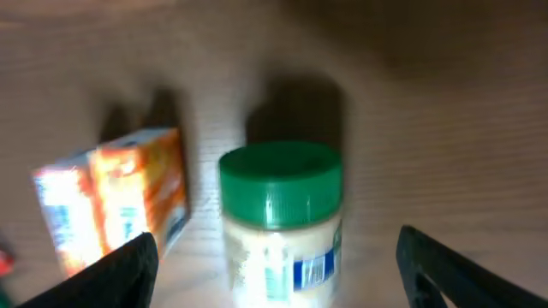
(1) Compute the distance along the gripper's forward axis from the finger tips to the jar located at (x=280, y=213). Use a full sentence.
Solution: Projected onto the approach axis, the distance from the fingertips to the jar located at (x=280, y=213) comes to 1.1 inches.
